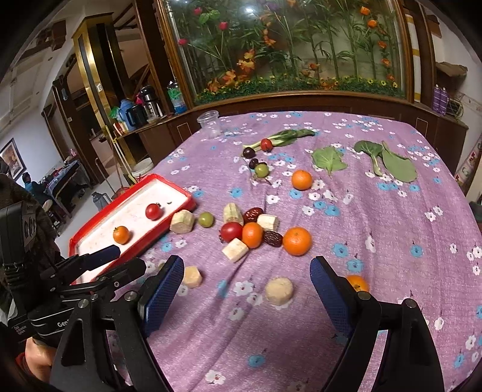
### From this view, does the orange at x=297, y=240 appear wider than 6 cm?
no

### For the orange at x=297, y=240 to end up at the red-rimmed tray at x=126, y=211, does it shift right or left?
left

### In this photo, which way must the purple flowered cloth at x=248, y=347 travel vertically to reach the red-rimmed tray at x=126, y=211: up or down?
up

